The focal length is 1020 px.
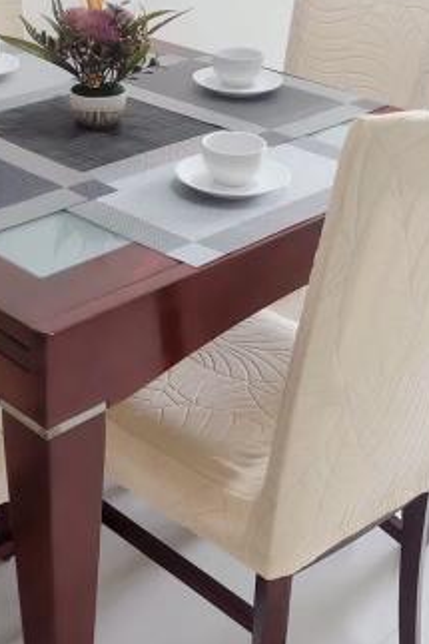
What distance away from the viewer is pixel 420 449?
1440mm

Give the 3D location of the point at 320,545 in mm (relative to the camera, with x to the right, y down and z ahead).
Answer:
(134, 288, 1375)

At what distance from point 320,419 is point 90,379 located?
271mm

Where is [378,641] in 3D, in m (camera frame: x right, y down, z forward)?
(0.27, 0.53, 1.79)

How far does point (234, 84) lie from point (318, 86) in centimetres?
17

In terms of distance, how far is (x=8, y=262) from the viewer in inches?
47.1

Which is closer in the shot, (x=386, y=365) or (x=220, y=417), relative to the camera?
(x=386, y=365)

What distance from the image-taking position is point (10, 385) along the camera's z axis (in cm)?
113

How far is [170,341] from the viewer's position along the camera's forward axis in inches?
48.2

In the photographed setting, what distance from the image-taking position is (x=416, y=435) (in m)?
1.40

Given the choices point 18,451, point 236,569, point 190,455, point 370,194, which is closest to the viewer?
point 370,194

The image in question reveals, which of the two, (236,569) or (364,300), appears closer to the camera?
(364,300)

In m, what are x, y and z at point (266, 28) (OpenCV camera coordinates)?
(0.15, -0.84, 2.90)

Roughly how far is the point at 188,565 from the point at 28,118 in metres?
0.75

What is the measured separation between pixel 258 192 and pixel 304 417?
349 mm

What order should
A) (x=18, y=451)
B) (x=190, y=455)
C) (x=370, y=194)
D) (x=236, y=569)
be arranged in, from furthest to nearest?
(x=236, y=569) > (x=190, y=455) > (x=18, y=451) > (x=370, y=194)

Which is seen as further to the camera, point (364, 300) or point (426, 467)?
point (426, 467)

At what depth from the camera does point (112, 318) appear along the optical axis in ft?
3.69

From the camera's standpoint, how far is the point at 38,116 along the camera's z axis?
1.65m

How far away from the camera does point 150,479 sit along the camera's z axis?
143 centimetres

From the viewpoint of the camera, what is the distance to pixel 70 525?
121 cm

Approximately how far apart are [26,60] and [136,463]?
34.8 inches

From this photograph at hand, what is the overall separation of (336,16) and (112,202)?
1.10 m
